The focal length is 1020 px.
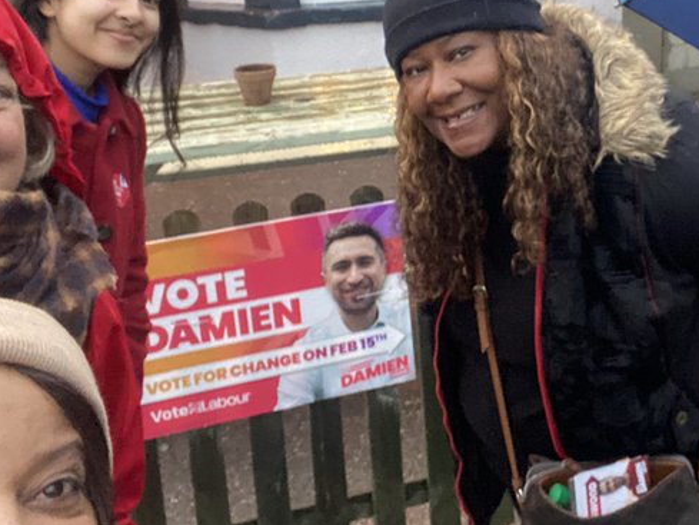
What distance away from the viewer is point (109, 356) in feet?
6.98

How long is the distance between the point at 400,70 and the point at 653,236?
2.13ft

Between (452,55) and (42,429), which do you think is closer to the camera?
(42,429)

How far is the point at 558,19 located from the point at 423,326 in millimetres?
1939

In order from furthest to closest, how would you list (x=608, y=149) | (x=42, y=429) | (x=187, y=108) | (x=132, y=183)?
(x=187, y=108) → (x=132, y=183) → (x=608, y=149) → (x=42, y=429)

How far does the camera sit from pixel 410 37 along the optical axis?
2.07m

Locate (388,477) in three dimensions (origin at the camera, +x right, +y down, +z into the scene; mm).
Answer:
(160, 774, 3907)

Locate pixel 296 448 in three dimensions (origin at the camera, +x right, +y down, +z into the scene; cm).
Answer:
(-21, 81, 483)

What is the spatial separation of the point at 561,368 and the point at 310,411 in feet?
5.90

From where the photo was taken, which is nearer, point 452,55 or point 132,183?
point 452,55

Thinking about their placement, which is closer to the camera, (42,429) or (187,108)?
(42,429)

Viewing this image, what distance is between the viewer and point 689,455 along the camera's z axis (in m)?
2.19

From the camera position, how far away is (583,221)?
2057 mm

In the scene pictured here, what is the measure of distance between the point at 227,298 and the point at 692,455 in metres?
1.87

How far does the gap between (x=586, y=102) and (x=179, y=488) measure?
119 inches

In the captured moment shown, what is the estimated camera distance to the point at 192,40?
27.9 feet

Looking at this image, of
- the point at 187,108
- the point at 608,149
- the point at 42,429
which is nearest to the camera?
the point at 42,429

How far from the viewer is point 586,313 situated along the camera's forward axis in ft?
6.91

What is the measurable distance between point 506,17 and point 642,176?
43 cm

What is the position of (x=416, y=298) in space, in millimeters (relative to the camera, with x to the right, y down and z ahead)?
(160, 79, 2381)

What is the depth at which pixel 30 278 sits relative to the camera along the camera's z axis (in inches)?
76.1

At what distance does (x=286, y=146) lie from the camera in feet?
18.6

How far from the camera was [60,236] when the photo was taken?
2.09 metres
